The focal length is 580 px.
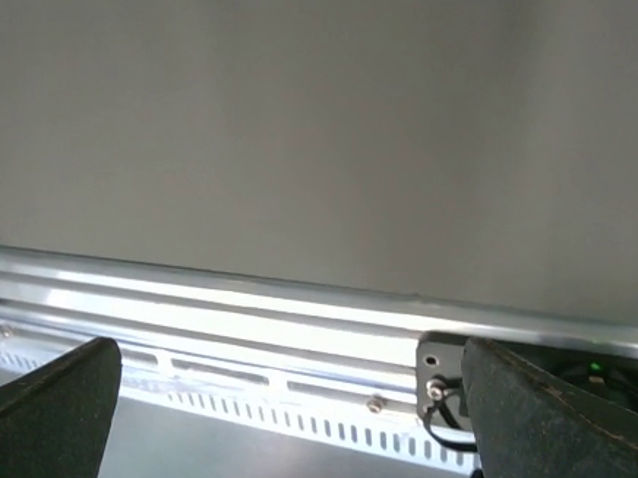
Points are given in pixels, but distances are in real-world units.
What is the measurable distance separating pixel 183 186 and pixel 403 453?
0.795 feet

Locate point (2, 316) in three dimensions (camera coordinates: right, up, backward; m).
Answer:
(-0.292, -0.071, -0.514)

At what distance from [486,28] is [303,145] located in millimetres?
111

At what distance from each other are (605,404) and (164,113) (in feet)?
0.99

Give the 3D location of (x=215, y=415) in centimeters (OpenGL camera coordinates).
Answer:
(-8.6, -14.7, -46.5)

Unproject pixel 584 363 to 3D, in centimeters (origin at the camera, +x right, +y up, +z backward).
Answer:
(14.5, -6.8, -31.3)

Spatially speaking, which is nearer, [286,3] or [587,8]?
[587,8]

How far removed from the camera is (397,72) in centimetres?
28.5

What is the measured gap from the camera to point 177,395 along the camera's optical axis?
0.47m

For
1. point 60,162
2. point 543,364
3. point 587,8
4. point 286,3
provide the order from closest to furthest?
point 587,8 < point 286,3 < point 543,364 < point 60,162

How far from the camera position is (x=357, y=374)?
0.39 m

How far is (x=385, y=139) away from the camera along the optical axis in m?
0.30

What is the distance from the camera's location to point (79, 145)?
38.3 centimetres

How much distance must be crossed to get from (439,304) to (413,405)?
0.276ft

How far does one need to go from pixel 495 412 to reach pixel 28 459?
93mm

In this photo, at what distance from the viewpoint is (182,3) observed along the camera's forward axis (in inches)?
12.16

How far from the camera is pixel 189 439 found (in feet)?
1.62

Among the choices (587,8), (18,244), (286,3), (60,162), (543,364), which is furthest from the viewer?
(18,244)

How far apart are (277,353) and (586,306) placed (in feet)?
0.67

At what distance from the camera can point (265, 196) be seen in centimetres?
34.8

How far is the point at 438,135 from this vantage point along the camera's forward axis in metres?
0.29

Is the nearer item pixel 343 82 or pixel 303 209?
pixel 343 82

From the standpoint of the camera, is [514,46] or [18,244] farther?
[18,244]
